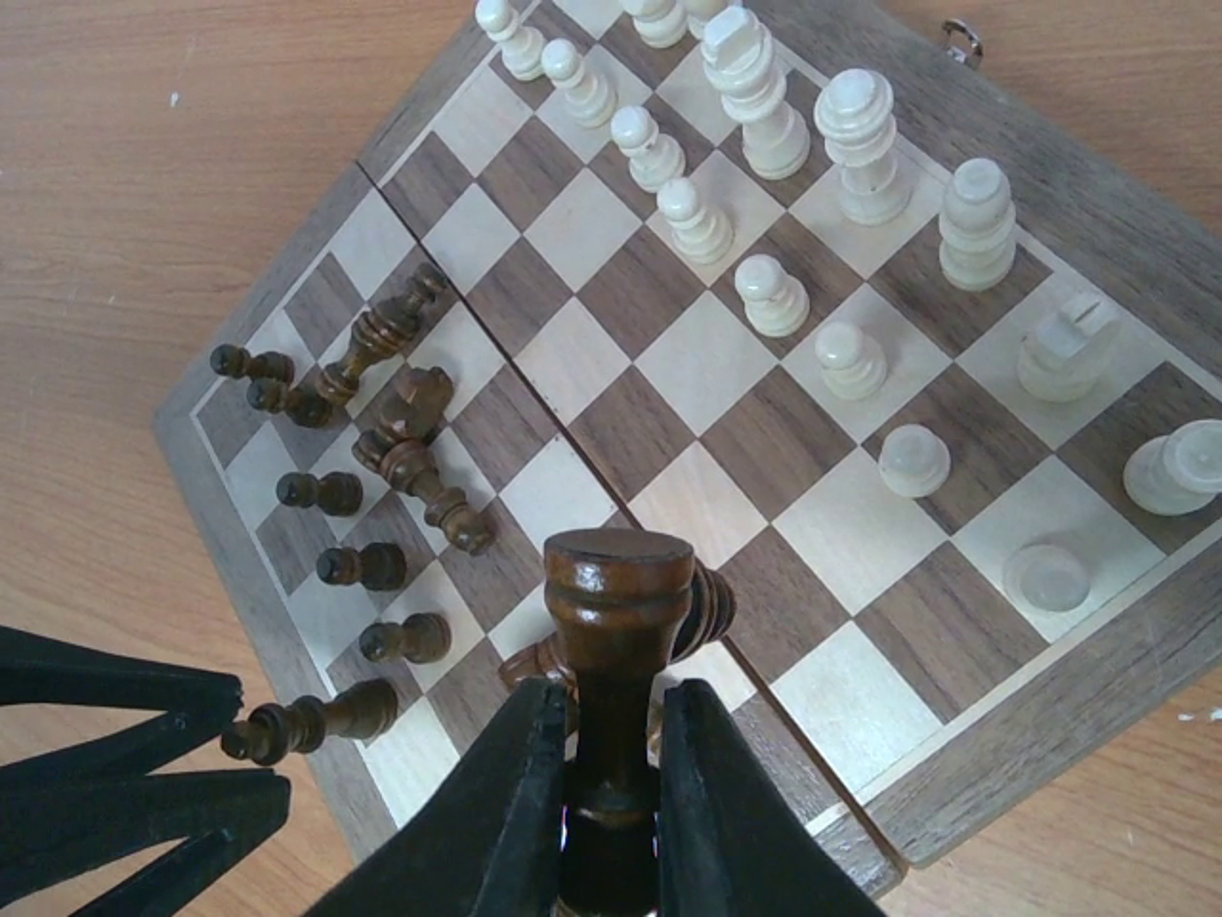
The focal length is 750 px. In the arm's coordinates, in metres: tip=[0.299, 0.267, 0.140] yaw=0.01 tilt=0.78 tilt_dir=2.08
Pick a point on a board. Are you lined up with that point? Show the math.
Board: at (888, 682)
Spot straight below the gripper: (621, 709)
Gap right in the image ≈ 0.021 m
Gap up in the image ≈ -0.007 m (measured in the arm's xy plane; from this camera angle, the point appears above the landing spot)
Image right, in the arm's axes = (cos(yaw), sin(yaw)) = (cos(0.01), sin(0.01)) = (1.000, 0.010)
Image up, in the arm's axes = (-sin(yaw), cos(yaw)) = (-0.010, 1.000)
Move = gap right × image right + gap up × image up = 0.021 × (1.000, 0.010) + (-0.007) × (-0.010, 1.000) = (0.021, -0.007) m
Goal = tip + move = (0.299, 0.267) + (0.021, -0.007) = (0.320, 0.260) m
Length of the move = √(0.021² + (-0.007)²) = 0.022 m
Lined up (within 0.02 m)? 0.022 ≥ 0.02, so no
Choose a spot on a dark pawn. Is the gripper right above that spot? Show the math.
Dark pawn: at (337, 495)
Spot straight below the gripper: (621, 709)
Gap right in the image ≈ -0.147 m
Gap up in the image ≈ 0.046 m
Image right, in the arm's axes = (cos(yaw), sin(yaw)) = (cos(0.01), sin(0.01)) = (1.000, 0.010)
Image up, in the arm's axes = (-sin(yaw), cos(yaw)) = (-0.010, 1.000)
Move = gap right × image right + gap up × image up = -0.147 × (1.000, 0.010) + 0.046 × (-0.010, 1.000) = (-0.147, 0.045) m
Goal = tip + move = (0.299, 0.267) + (-0.147, 0.045) = (0.152, 0.312) m
Length of the move = √((-0.147)² + 0.045²) = 0.154 m
Lined up (within 0.02 m)? 0.154 ≥ 0.02, so no
